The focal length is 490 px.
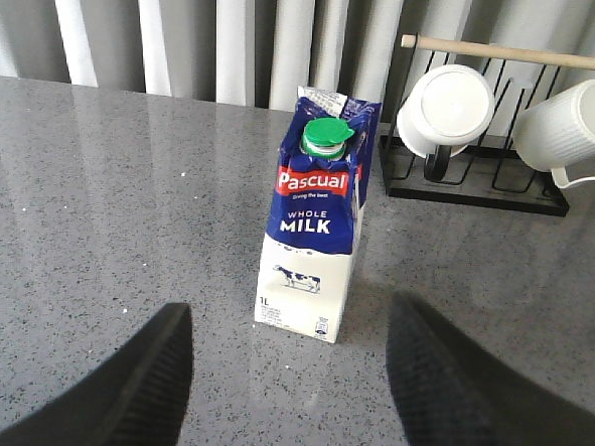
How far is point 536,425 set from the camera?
68mm

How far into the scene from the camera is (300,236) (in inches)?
14.24

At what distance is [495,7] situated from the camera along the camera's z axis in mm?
680

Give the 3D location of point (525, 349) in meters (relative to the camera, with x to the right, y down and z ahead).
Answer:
(0.208, 0.116, 0.457)

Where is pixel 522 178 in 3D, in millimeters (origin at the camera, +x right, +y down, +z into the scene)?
(307, -61, 673)

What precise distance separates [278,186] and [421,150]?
11.48 inches

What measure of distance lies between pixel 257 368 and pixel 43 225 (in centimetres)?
27.8

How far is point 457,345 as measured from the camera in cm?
9.0

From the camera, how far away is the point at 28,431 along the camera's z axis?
0.069 meters

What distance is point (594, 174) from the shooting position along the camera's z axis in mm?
537

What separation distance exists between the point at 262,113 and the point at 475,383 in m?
0.703

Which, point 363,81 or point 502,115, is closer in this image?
point 502,115

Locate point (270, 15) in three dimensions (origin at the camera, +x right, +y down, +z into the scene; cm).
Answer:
(-3.9, -30.0, 70.6)

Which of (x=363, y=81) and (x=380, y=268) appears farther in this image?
(x=363, y=81)

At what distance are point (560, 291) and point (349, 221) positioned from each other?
0.298m

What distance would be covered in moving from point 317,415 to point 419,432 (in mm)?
311

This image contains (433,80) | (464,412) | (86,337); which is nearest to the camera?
(464,412)

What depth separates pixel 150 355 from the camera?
88 millimetres

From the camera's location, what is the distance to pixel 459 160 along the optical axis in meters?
0.692

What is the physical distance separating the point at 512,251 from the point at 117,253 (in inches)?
16.89

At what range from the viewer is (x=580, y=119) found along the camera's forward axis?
0.509 meters

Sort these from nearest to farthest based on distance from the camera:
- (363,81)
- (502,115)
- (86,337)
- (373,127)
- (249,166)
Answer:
(373,127) → (86,337) → (249,166) → (502,115) → (363,81)
